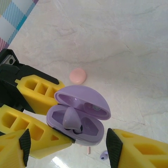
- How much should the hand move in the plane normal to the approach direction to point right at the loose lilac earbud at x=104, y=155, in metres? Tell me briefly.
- About 0.080 meters right and 0.192 meters down.
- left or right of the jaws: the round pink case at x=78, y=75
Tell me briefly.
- Hmm, right.
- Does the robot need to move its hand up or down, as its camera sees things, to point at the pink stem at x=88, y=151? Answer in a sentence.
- Go down.
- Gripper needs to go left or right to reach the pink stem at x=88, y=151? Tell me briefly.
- Hmm, right.
